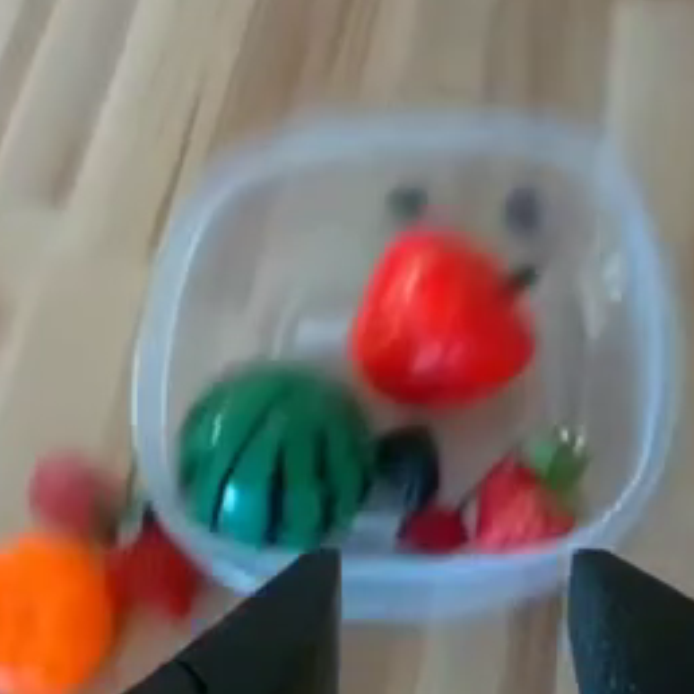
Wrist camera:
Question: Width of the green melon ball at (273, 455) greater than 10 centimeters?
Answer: no

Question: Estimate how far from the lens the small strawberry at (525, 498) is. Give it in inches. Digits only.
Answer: 10.6

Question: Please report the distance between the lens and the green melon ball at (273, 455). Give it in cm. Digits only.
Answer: 24.7

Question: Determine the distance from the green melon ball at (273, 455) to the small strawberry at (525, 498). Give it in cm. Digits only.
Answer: 7.9

